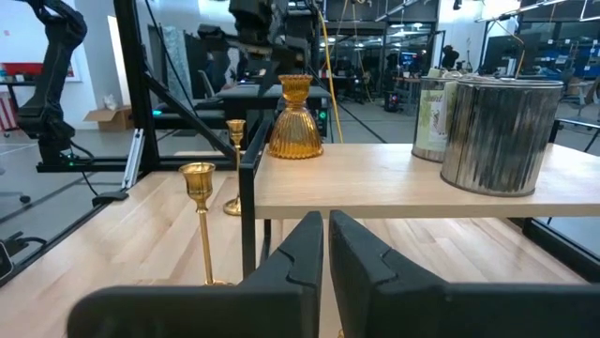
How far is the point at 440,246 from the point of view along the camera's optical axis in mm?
449

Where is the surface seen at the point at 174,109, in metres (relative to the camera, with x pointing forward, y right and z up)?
(0.708, -0.287, 0.143)

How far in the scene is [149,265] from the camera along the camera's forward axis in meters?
0.404

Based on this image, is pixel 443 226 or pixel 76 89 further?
pixel 76 89

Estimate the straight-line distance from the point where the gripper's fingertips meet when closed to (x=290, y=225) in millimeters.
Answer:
390

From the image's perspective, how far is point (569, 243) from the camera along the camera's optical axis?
1.401 ft

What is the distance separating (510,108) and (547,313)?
25.1 cm

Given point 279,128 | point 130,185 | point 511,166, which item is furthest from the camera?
point 130,185

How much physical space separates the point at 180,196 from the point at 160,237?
152 mm

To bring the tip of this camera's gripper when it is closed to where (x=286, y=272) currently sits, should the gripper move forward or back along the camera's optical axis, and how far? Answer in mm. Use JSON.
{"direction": "back", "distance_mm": 47}

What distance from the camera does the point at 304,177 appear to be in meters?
0.297

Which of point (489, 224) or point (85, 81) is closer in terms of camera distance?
point (489, 224)

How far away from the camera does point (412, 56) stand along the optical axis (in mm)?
3824

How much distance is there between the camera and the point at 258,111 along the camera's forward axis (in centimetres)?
112.5

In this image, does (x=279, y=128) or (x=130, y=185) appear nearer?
(x=279, y=128)

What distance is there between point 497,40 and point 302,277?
4.325 m

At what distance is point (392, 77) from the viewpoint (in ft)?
12.972

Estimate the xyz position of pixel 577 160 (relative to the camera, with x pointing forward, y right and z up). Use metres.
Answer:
(0.354, 0.330, 0.012)

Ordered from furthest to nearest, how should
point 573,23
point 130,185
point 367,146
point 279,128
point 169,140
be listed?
point 573,23 > point 169,140 > point 130,185 > point 367,146 > point 279,128

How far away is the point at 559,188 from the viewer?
276 mm

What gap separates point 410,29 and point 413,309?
4339 mm

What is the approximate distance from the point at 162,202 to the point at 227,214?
150 millimetres

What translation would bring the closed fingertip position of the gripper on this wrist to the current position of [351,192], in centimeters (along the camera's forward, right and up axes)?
(15.6, 3.6, 0.0)

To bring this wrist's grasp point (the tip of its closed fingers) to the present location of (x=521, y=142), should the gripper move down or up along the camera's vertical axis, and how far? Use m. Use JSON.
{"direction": "up", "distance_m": 0.041}

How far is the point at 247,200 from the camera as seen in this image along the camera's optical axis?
0.235 meters

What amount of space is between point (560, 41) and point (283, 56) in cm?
431.8

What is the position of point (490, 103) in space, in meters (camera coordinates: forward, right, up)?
(0.240, 0.153, 0.053)
